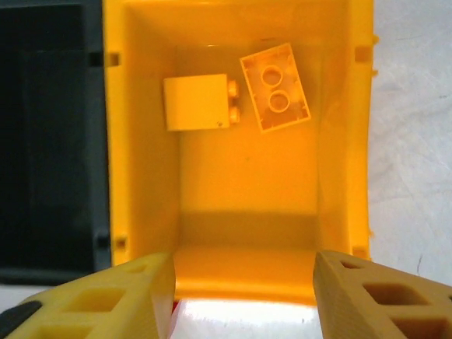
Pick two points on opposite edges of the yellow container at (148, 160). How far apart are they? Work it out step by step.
Physical size ≈ 11.8 cm
Edge pixels: (109, 146), (367, 138)
Size in pixels = √((367 − 109)² + (146 − 138)²) = 258 px
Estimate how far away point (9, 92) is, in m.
0.219
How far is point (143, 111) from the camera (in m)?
0.159
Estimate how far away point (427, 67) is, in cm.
19.8
